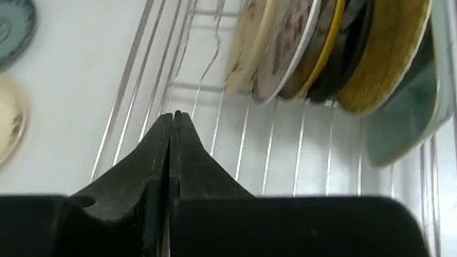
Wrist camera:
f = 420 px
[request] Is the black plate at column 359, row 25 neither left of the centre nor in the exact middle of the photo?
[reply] yes
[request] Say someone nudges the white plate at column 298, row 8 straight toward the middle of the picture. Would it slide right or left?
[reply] left
